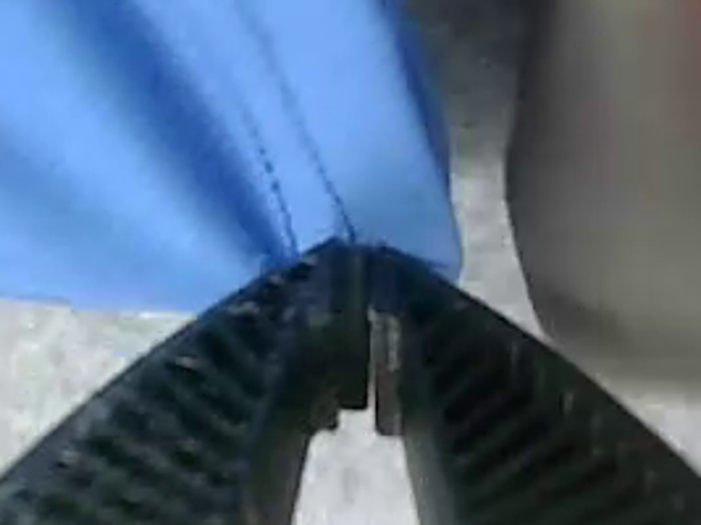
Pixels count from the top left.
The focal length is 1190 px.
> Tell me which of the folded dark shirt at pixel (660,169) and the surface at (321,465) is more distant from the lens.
the surface at (321,465)
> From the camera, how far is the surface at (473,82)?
136 millimetres
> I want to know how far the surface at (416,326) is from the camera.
119 millimetres
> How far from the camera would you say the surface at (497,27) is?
130 millimetres
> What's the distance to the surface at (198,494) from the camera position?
97 millimetres
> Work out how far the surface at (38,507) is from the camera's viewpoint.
96 millimetres
